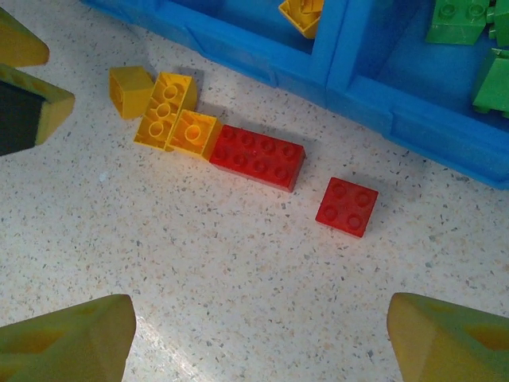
How far away from the viewer does the green brick @ x=458, y=23 sit, in metres? Digits only.
=> 0.203
Measure the red lego @ x=266, y=159 for me, longest side. I need it in metres. Digits only.
=> 0.065
How far should the jaws open to grab the red lego @ x=266, y=159, in metres? Digits only.
=> 0.033
